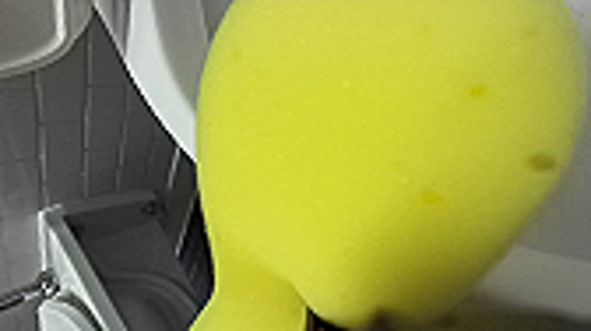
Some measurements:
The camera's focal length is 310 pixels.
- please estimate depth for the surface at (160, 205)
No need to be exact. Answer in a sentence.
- The estimated depth of the surface at (160, 205) from the camera is 96 cm.
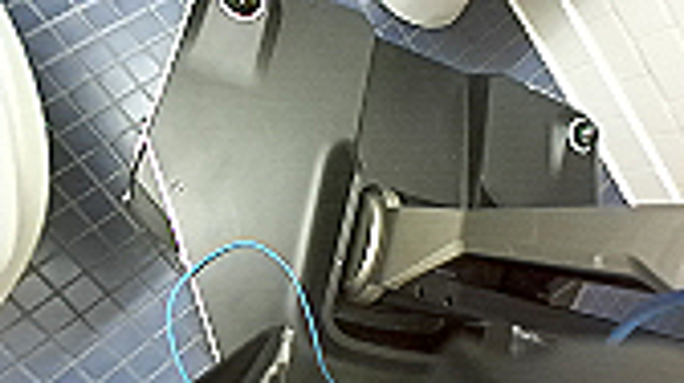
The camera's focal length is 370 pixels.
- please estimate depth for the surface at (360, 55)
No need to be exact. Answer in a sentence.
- The estimated depth of the surface at (360, 55) from the camera is 48 cm.
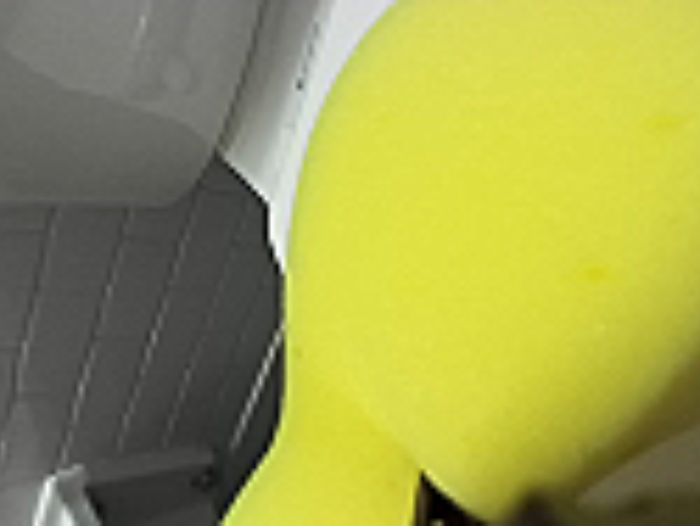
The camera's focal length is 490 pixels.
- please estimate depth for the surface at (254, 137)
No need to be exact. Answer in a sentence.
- The estimated depth of the surface at (254, 137) from the camera is 43 cm.
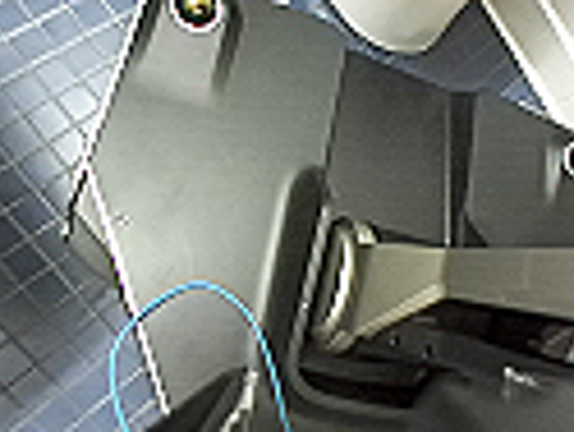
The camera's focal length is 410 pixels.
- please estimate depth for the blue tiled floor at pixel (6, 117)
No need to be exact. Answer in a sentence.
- The estimated depth of the blue tiled floor at pixel (6, 117) from the camera is 60 cm.
